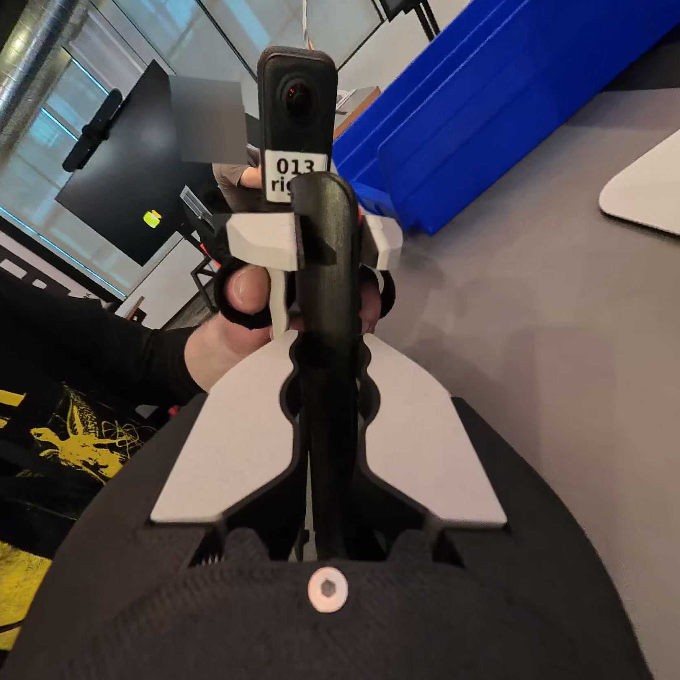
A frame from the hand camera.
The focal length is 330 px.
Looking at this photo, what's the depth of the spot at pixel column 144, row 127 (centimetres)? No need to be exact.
311 centimetres
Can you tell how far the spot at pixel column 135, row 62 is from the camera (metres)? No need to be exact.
3.79 metres
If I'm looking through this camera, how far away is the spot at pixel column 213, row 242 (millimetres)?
2185 millimetres
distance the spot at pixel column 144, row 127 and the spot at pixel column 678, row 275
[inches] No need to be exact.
159 inches
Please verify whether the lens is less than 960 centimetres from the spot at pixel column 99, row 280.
Yes
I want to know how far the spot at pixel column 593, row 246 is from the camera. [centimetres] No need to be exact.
21 centimetres
